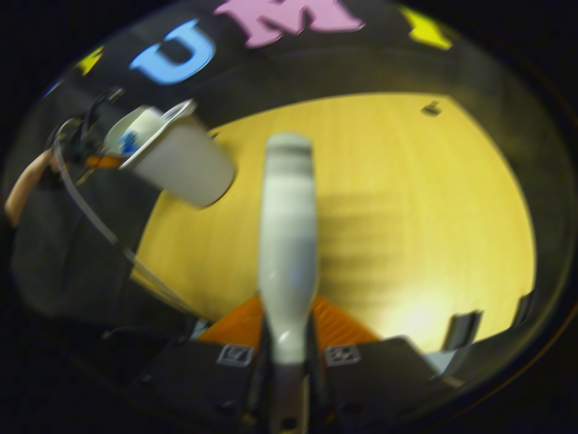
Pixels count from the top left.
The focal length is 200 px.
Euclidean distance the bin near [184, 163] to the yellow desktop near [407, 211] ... 0.320 metres
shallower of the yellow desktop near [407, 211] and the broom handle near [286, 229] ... The broom handle
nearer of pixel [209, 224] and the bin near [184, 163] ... The bin near [184, 163]
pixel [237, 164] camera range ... 0.372 metres
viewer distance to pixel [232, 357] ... 0.056 metres
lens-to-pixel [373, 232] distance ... 0.216 metres
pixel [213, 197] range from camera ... 0.323 metres
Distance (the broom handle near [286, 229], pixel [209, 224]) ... 0.254 metres
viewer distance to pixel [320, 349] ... 0.068 metres
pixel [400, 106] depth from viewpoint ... 0.305 metres
